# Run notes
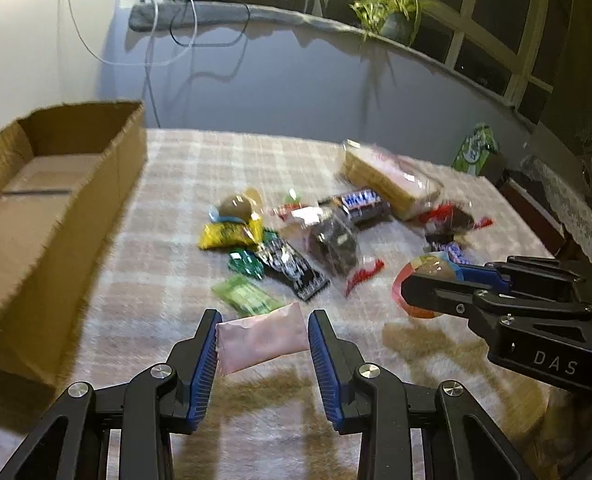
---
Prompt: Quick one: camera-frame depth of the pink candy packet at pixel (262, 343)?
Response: About 10.9 cm.

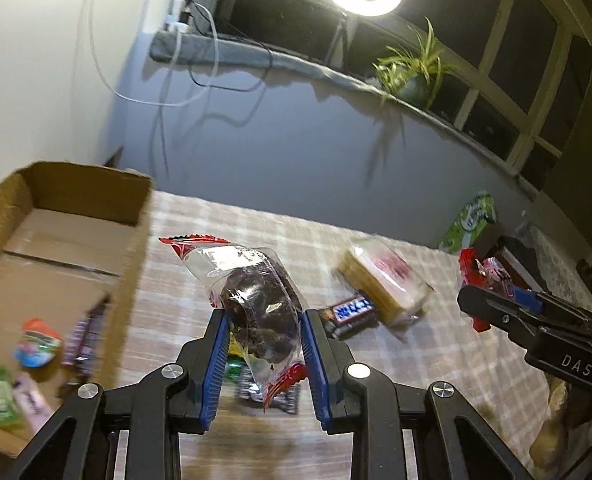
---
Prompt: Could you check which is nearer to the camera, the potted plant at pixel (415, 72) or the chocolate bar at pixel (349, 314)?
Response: The chocolate bar.

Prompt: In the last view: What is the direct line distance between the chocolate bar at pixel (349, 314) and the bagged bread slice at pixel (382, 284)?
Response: About 5.8 cm.

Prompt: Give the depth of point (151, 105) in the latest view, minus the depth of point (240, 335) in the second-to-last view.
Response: 49.5 cm.

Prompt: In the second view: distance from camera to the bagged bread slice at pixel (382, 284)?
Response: About 29.8 cm.

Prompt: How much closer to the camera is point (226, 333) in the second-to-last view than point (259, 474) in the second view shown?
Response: 3.6 cm.

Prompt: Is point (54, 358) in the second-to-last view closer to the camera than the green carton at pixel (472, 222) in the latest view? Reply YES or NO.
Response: YES.

